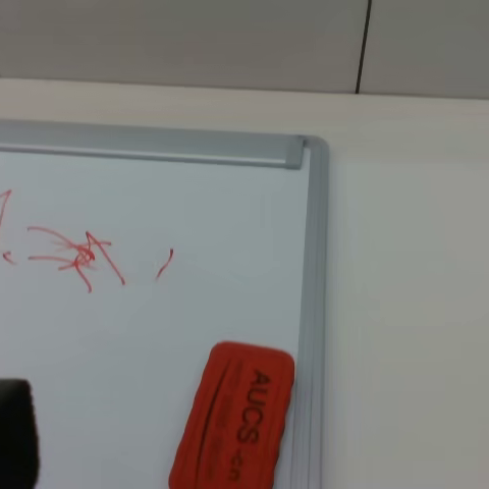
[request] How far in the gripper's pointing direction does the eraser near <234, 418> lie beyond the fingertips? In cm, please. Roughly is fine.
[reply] 21 centimeters in the pointing direction.
